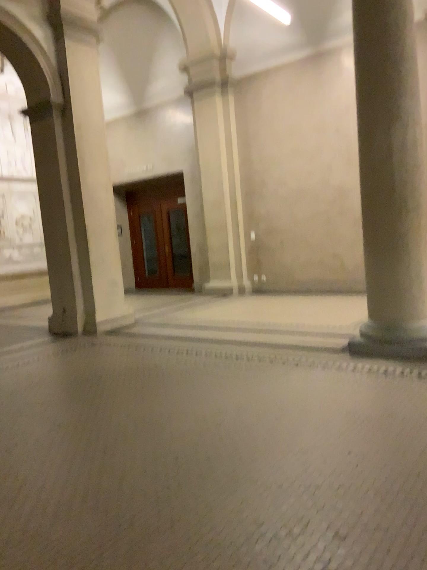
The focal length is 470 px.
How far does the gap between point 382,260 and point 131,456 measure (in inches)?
108

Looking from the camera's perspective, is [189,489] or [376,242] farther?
[376,242]

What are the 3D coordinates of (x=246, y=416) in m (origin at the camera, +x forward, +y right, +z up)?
(2.98, 0.22, -0.86)

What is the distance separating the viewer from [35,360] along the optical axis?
495 centimetres

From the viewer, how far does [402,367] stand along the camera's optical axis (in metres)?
3.73

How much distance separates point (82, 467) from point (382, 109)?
3.58 metres

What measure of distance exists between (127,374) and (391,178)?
285 centimetres

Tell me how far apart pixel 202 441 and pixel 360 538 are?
112 cm

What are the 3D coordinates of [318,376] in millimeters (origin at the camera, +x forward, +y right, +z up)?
(3709, 825, -762)

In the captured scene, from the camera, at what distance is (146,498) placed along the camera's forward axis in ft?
6.93

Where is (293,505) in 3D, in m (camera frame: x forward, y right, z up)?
(1.97, 0.34, -0.94)

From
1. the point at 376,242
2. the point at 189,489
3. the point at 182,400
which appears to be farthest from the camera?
the point at 376,242

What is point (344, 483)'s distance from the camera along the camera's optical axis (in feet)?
6.92

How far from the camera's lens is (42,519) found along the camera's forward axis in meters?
2.03

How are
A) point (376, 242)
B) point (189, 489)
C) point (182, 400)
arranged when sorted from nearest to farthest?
1. point (189, 489)
2. point (182, 400)
3. point (376, 242)

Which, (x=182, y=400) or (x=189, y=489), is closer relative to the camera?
(x=189, y=489)

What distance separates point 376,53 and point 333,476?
11.3 ft

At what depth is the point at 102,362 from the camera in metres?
4.64

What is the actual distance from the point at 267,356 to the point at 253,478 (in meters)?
2.26

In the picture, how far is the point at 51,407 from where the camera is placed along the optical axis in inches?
137

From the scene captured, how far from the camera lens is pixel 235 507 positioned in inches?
78.0

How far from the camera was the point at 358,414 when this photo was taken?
2.87m
